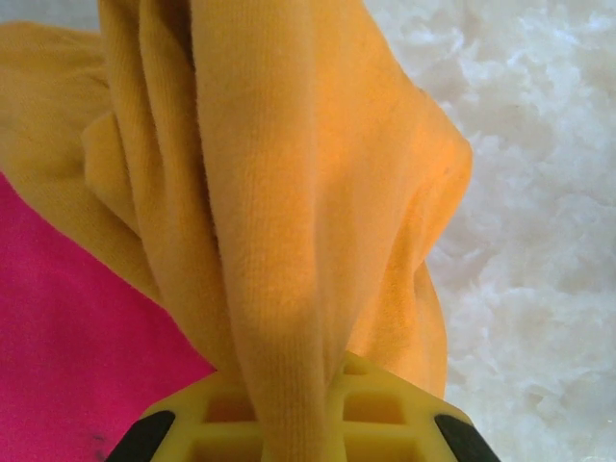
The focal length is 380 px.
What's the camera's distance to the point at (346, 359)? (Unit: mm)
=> 85 millimetres.
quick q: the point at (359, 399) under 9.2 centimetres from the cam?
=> Yep.
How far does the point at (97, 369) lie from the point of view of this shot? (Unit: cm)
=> 18.6 centimetres.
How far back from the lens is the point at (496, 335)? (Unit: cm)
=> 26.7 centimetres.
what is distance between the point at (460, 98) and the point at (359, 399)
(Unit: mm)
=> 283 millimetres.
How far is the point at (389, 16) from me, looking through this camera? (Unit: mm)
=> 300 millimetres.
